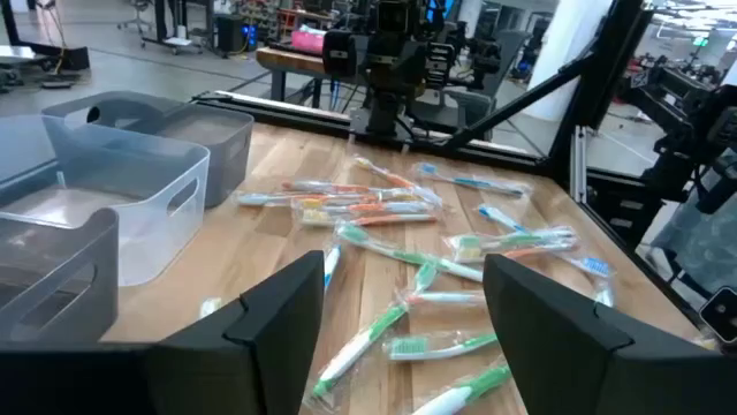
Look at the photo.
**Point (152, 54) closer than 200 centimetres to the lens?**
no

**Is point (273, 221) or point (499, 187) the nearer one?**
point (273, 221)

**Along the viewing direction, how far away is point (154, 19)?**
approximately 510.4 centimetres

